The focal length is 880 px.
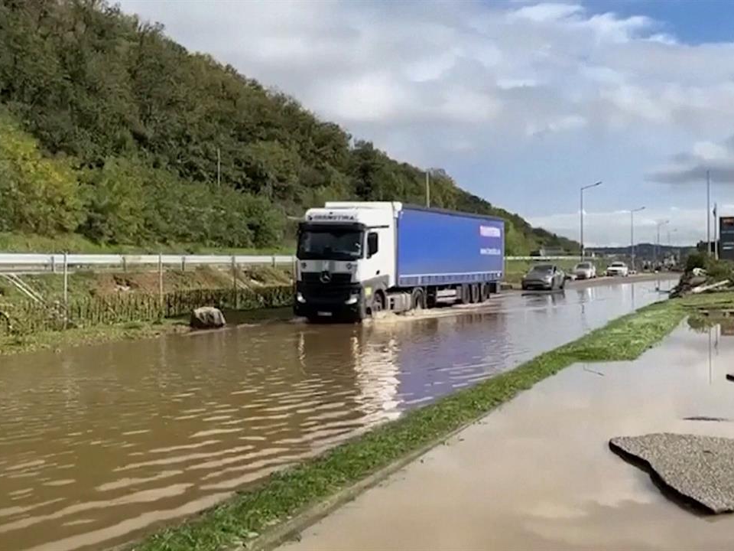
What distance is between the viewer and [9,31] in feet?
210

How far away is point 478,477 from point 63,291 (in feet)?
73.4

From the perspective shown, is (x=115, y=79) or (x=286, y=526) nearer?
(x=286, y=526)

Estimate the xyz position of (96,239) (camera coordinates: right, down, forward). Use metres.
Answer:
(-12.62, -1.66, 42.08)

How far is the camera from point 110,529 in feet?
22.5

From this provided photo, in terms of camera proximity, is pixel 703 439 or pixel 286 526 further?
pixel 703 439

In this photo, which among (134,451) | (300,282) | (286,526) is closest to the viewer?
(286,526)

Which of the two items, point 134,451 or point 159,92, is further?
point 159,92

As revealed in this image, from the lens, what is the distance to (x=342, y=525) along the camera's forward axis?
6.47 meters

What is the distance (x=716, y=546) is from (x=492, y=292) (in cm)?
3751

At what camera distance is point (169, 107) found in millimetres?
79271

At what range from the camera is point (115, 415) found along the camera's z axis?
1178 cm

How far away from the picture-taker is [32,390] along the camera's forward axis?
14015 millimetres

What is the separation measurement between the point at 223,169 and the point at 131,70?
1471 cm

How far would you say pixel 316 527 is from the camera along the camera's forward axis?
644 cm

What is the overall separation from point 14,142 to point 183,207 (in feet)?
36.0

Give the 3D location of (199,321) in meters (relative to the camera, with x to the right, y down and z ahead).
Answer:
(-4.79, 1.33, 25.71)

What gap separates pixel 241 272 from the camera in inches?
1634

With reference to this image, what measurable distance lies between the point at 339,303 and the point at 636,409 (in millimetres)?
16580

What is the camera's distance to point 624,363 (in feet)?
50.4

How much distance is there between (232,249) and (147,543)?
4629 centimetres

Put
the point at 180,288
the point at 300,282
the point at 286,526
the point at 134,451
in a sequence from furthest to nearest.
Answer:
the point at 180,288 → the point at 300,282 → the point at 134,451 → the point at 286,526

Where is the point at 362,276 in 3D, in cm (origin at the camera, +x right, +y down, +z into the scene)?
(-15, 4, 2717)
